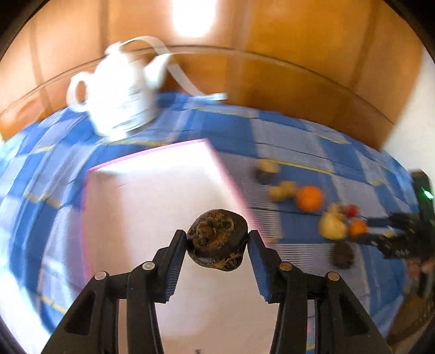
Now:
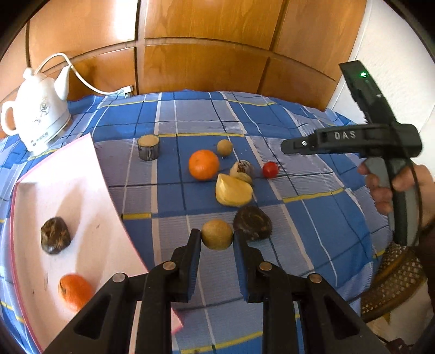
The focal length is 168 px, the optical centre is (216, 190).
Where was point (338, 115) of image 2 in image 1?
[391, 158]
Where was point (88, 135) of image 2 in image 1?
[199, 141]
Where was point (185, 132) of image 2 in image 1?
[286, 161]
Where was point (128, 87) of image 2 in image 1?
[221, 94]
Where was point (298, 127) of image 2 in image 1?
[366, 169]
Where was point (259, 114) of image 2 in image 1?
[337, 151]
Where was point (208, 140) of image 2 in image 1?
[304, 173]
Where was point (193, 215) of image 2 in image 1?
[304, 244]
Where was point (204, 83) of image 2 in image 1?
[288, 107]
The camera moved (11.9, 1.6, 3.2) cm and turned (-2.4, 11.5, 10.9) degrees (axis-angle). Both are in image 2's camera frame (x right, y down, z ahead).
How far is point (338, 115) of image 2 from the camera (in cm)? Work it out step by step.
In image 1: (391, 158)
Lens distortion: too large to triangulate
Depth by eye ≈ 48.8 cm
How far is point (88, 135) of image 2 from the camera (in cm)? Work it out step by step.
In image 1: (199, 141)
Lens distortion: too large to triangulate
Depth by eye ≈ 20.2 cm
